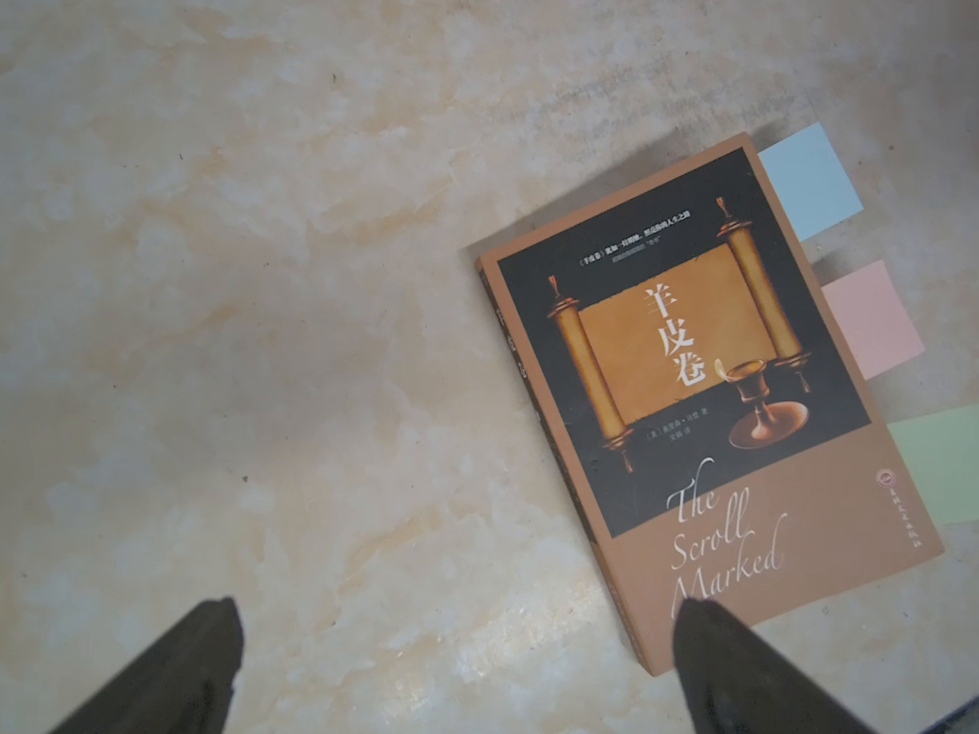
Which way must the book move to reach the pink sticky note at (879, 331), left or right?
right
From the pale blue-green sticky note at (819, 198) to the pink sticky note at (879, 331): what is the 3D move in camera-relative left/right, up/down and forward/back? Give it in millimeters. A rough figure will do. Count right and up and forward as positive.
46, -65, 15
Is the book skinnier than 66mm? True or false?
false
Against the book, is the pale blue-green sticky note at (819, 198) down or up in the picture?
up
